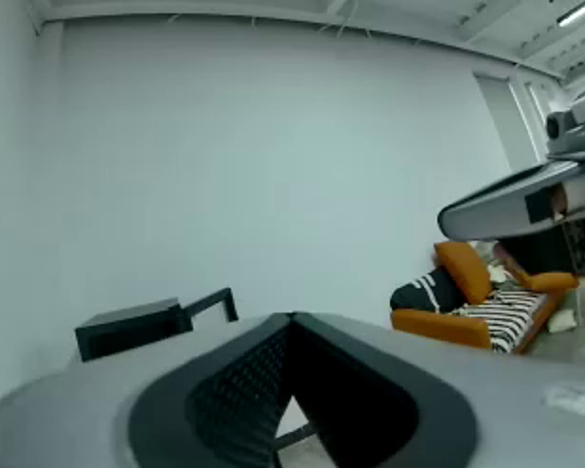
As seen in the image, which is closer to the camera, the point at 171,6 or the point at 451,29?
the point at 171,6

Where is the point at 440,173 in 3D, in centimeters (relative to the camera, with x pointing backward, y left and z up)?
(-218.0, -121.9, 46.5)

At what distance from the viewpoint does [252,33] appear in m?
1.610

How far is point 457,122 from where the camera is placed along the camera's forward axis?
2384mm

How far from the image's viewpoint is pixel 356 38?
1.987 meters

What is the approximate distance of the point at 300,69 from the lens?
172.8 cm

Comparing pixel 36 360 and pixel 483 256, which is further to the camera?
pixel 483 256

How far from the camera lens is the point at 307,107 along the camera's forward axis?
171.9 centimetres

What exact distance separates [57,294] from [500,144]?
3.956 meters

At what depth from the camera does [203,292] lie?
1384 millimetres

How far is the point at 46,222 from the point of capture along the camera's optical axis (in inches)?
42.87

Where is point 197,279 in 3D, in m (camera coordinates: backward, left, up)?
(-1.379, 0.461, -0.232)

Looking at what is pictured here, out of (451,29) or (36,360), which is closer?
(36,360)

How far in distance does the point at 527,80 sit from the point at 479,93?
202.8 centimetres

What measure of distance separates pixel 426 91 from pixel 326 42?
1.061 metres

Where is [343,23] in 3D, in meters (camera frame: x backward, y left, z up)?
(-1.797, -0.412, 1.581)

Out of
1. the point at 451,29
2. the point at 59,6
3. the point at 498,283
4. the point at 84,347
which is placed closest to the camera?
the point at 84,347

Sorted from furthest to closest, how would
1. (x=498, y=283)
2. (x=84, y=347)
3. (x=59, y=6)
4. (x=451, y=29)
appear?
1. (x=451, y=29)
2. (x=498, y=283)
3. (x=59, y=6)
4. (x=84, y=347)

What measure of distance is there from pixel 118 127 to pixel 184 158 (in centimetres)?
38.9

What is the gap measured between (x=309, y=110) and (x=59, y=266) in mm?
1647

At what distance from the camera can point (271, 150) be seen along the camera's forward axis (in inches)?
62.66

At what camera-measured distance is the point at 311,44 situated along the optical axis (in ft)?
5.875

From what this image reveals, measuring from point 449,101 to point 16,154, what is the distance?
325.2cm
